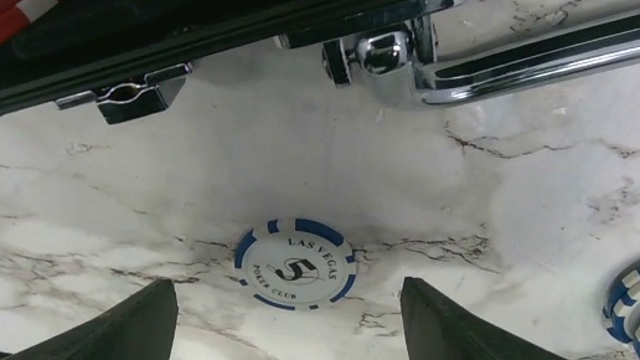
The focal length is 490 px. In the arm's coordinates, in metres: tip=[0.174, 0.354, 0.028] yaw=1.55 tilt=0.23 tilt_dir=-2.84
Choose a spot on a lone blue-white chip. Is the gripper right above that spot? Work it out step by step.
Lone blue-white chip: at (294, 263)
Spot straight below the gripper: (292, 261)
Error right in the image ≈ 0.001 m
Error up in the image ≈ -0.001 m
Image right, in the arm's axes = (cos(yaw), sin(yaw)) = (cos(1.55), sin(1.55)) = (0.021, 1.000)
Image up, in the arm's axes = (-sin(yaw), cos(yaw)) = (-1.000, 0.021)
Move = error right × image right + error up × image up = 0.001 × (0.021, 1.000) + (-0.001) × (-1.000, 0.021) = (0.001, 0.001) m
New position = tip + move = (0.174, 0.354) + (0.001, 0.001) = (0.175, 0.355) m
Length of the move = √(0.001² + 0.001²) = 0.001 m
Lined up (within 0.02 m)? 0.001 < 0.02, so yes
